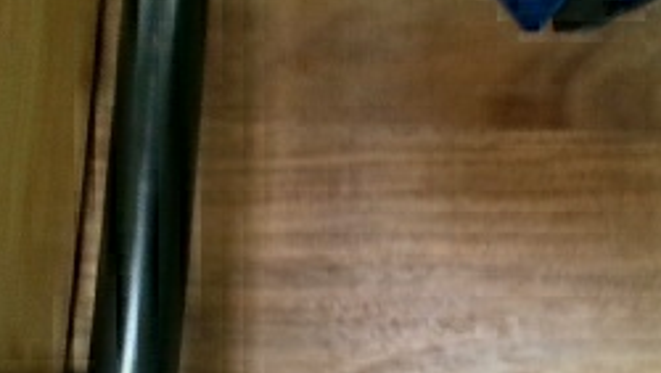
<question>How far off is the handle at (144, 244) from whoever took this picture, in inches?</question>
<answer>8.0 in.</answer>
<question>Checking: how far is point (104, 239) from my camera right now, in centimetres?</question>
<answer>20.6 cm.</answer>
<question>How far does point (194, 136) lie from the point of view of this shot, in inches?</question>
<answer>8.3 in.</answer>
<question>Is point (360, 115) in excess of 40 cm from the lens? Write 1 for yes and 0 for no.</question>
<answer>0</answer>
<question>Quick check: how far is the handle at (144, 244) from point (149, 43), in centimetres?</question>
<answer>5.1 cm.</answer>
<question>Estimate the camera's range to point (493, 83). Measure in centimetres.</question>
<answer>26.5 cm.</answer>
